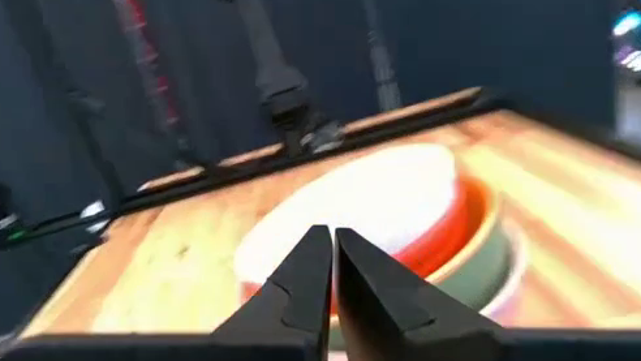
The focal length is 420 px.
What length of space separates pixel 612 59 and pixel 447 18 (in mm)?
626

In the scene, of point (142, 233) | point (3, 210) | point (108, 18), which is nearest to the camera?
point (142, 233)

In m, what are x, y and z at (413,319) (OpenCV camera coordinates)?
(0.013, 0.020, 0.063)

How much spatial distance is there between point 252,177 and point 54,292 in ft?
1.188

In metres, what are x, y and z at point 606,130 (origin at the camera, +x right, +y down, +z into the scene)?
(0.357, -0.062, 0.550)

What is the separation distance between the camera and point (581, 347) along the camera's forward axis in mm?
36

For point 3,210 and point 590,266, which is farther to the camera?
point 3,210

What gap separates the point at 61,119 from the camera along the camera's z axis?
718 mm

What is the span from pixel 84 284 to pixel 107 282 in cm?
4.0

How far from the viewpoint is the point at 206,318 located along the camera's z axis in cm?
41.6

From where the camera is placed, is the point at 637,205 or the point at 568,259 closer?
the point at 568,259

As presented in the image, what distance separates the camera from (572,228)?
0.397 meters

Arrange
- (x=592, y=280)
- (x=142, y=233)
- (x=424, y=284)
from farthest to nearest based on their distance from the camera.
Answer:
1. (x=142, y=233)
2. (x=592, y=280)
3. (x=424, y=284)

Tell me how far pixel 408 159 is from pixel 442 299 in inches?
9.30

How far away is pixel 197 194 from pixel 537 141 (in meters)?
0.560

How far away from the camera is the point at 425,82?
5.372ft

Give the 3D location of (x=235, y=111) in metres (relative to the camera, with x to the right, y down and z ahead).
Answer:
(-0.354, -0.284, 1.721)

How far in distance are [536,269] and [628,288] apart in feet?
0.202

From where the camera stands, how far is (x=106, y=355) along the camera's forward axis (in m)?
0.033

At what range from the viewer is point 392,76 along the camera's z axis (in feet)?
5.334

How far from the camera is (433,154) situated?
276 mm

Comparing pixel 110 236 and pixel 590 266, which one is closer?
pixel 590 266

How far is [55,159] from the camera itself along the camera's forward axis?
1.495 meters
